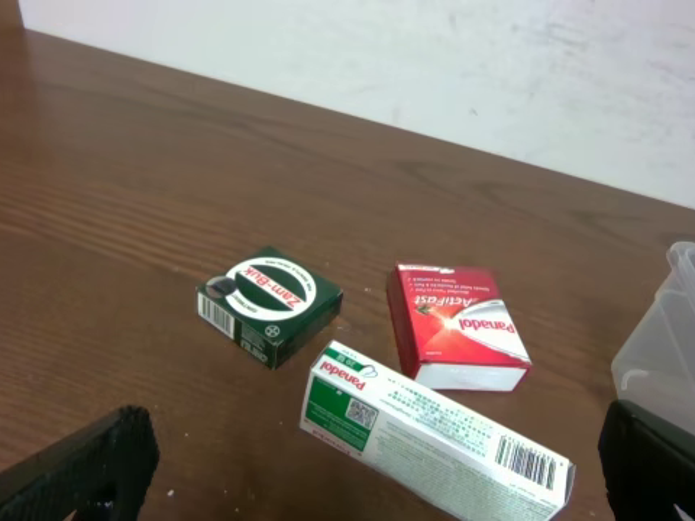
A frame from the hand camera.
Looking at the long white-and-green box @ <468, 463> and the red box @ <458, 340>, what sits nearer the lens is the long white-and-green box.
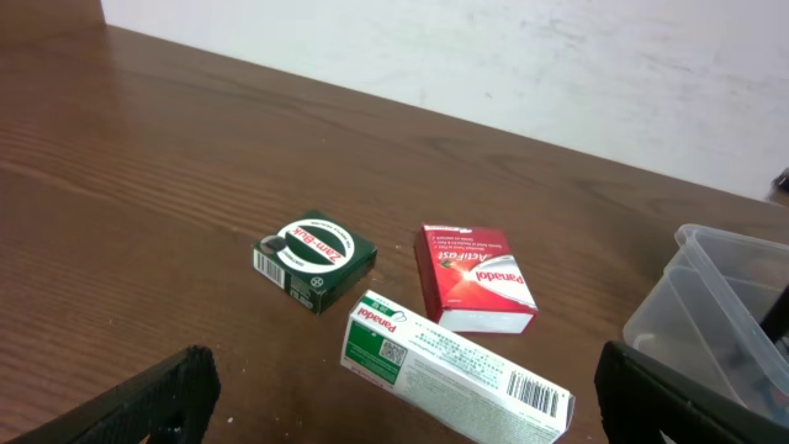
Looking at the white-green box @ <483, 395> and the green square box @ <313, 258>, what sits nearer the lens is the white-green box.
